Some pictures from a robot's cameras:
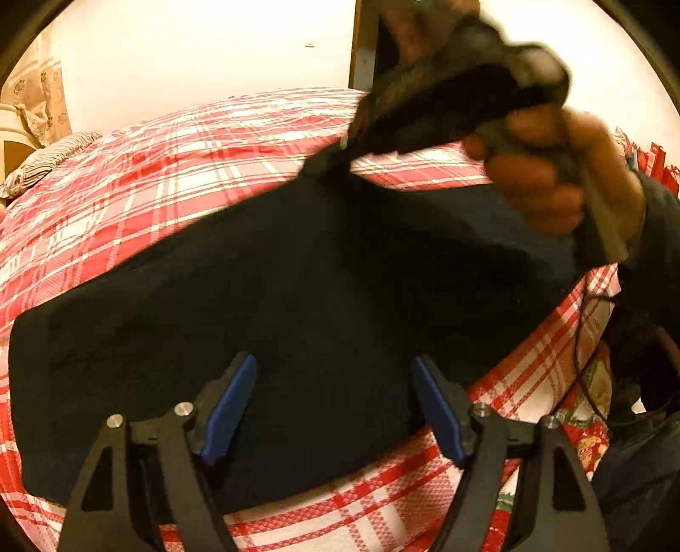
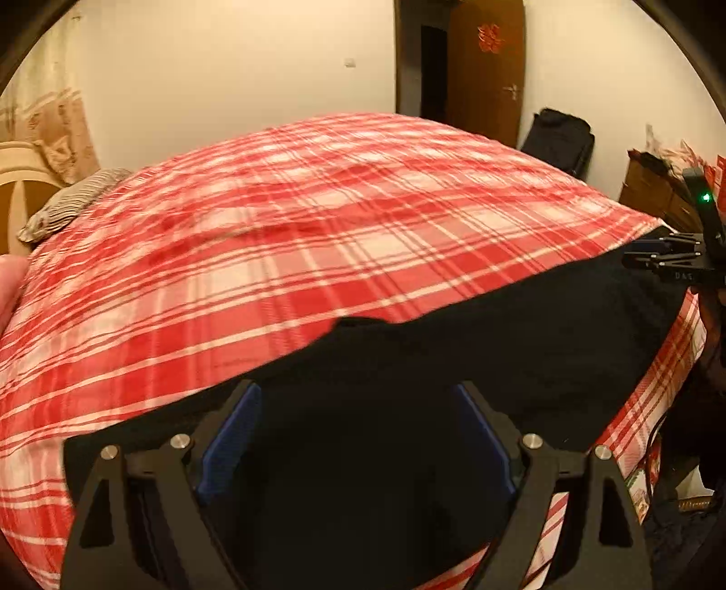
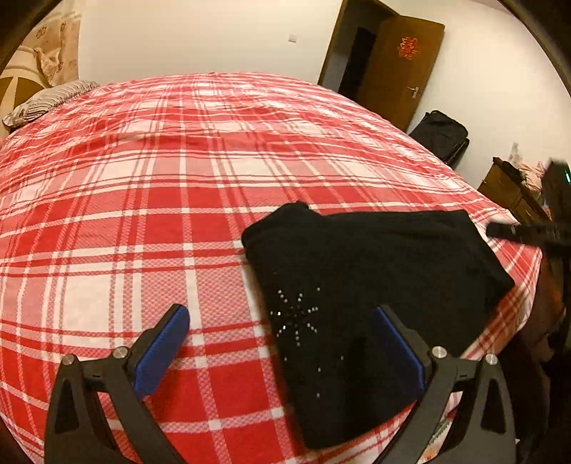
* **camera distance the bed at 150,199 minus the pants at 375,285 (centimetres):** 4.1
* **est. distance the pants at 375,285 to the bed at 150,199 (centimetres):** 20.0
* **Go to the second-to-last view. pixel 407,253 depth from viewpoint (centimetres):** 28.3
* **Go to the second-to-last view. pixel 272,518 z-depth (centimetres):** 10.6
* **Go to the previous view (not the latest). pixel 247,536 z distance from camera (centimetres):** 9.7
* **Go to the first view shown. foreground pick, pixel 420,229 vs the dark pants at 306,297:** dark pants at 306,297
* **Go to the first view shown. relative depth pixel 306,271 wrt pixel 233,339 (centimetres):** 3.1
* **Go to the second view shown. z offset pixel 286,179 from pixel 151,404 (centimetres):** 31.4
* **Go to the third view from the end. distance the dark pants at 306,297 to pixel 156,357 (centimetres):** 8.2
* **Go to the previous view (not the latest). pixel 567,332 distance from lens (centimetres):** 18.5
